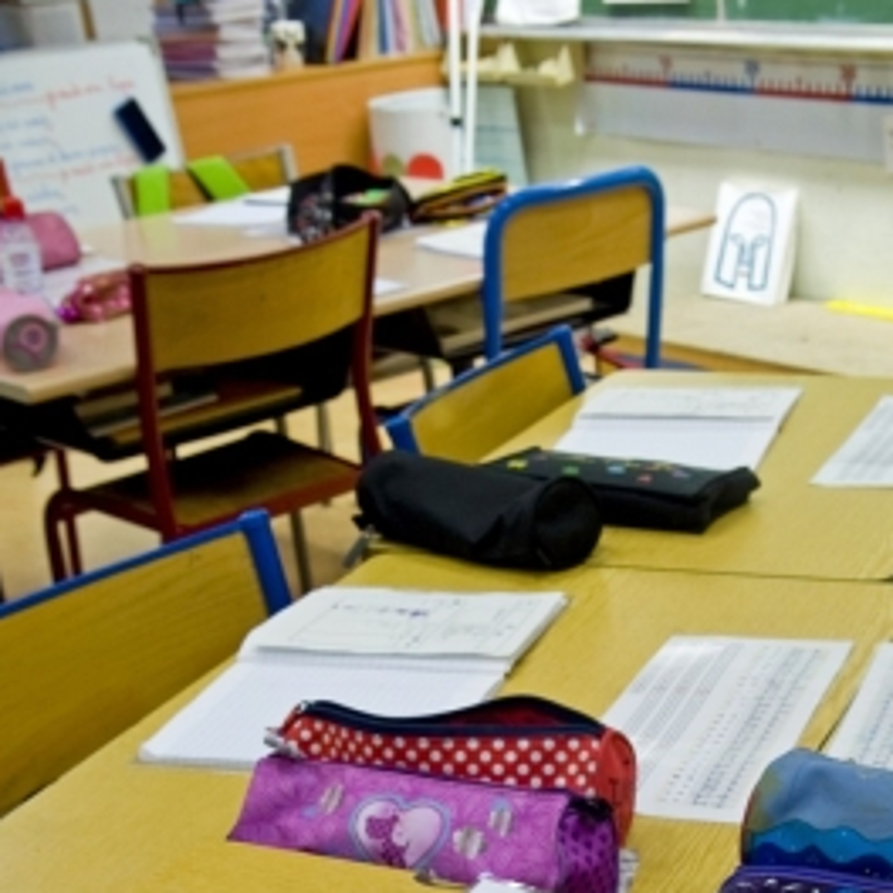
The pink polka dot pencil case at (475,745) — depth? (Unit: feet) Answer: 4.8 feet
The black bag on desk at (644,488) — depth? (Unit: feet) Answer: 6.4 feet
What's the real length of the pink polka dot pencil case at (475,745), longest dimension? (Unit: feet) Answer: 0.6 feet
